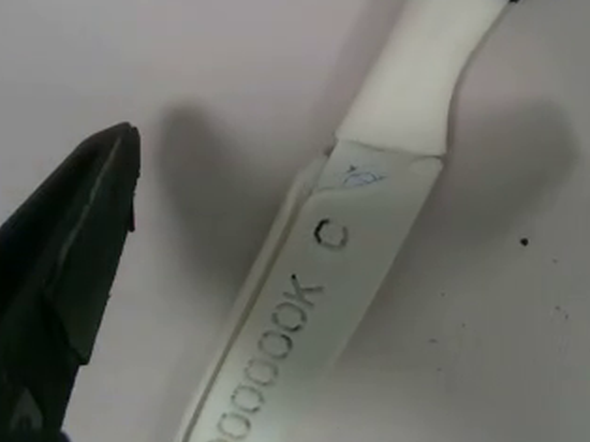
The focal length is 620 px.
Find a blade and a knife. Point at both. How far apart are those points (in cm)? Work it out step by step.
Blade: pixel (341, 229), depth ~ 15.6 cm
Knife: pixel (362, 188), depth ~ 15.7 cm
Gap in the image plane ~ 1.2 cm
Depth gap = 15.7 - 15.6 = 0.1 cm
Straight-line distance = sqrt(gap in the image plane**2 + depth gap**2) = sqrt(1.2**2 + 0.1**2) = 1.2 cm
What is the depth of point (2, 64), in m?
0.162
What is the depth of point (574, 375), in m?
0.163
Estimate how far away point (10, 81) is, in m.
0.162
